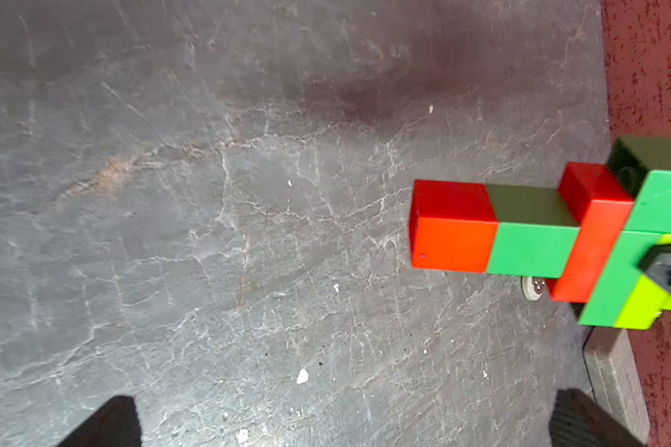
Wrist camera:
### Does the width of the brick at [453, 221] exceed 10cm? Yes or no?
No

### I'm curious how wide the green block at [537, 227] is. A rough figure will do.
4cm

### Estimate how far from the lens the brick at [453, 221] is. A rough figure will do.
20cm

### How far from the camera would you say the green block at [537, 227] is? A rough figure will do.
20cm

